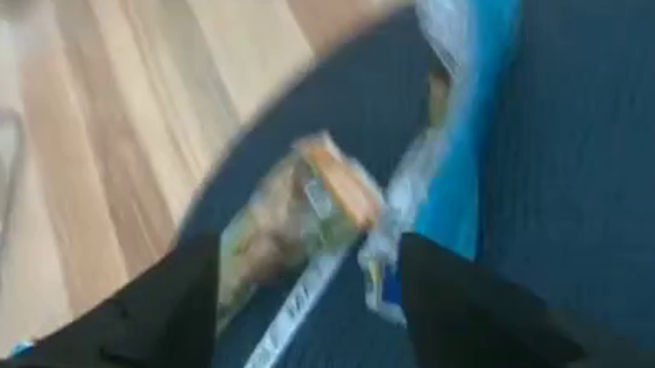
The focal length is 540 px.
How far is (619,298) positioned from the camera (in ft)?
0.558

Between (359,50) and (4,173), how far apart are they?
238mm

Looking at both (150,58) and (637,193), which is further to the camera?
(150,58)

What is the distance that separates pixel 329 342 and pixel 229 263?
4.8cm

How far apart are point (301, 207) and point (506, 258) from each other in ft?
0.233

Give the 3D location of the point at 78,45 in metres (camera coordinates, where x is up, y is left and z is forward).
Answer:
(0.084, 0.150, 0.303)

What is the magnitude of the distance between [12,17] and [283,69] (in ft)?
0.761

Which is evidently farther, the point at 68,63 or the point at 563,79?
the point at 68,63

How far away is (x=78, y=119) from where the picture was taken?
0.292 m

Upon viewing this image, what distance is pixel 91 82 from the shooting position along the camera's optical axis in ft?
0.959

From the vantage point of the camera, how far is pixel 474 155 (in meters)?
0.184

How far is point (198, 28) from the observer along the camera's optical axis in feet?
0.865

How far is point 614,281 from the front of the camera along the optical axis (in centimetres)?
17.1

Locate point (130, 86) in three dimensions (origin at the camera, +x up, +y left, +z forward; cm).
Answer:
(5.3, 10.6, 27.7)

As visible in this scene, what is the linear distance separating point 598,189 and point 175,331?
15.0cm

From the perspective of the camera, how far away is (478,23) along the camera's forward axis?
0.597 ft

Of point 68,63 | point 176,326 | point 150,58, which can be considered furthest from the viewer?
point 68,63

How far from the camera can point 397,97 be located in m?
0.210

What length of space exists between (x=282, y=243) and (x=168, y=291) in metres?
0.127

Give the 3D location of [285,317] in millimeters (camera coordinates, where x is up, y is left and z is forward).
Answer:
(-53, 17, 215)

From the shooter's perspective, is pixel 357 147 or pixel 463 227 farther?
pixel 357 147

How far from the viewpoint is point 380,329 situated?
0.198m

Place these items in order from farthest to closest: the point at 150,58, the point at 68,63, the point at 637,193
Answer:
the point at 68,63
the point at 150,58
the point at 637,193
